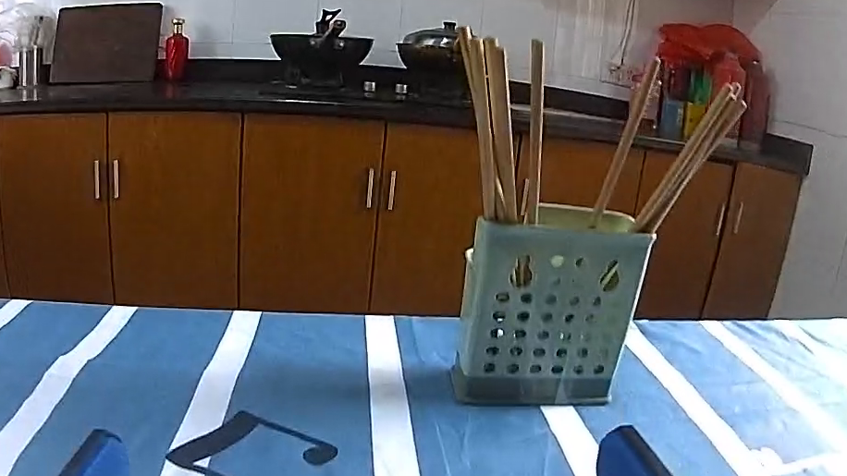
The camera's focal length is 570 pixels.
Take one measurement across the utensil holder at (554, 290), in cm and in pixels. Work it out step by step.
Physical size ≈ 15.4 cm
Edges: (539, 404), (565, 207)
Size in pixels = √((565 − 539)² + (404 − 207)²) = 199 px
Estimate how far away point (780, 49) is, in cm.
164.5
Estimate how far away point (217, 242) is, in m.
1.542
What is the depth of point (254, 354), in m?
0.477
